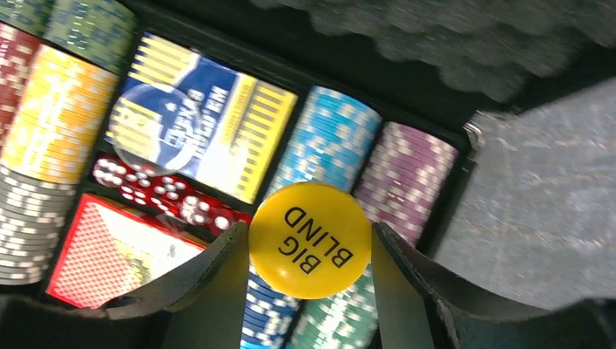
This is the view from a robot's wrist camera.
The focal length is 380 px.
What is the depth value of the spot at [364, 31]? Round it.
18 centimetres.
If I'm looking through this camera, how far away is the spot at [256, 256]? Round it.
15 centimetres.
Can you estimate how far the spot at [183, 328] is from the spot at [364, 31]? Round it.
15 centimetres.
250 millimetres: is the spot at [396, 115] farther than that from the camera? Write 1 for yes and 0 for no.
0
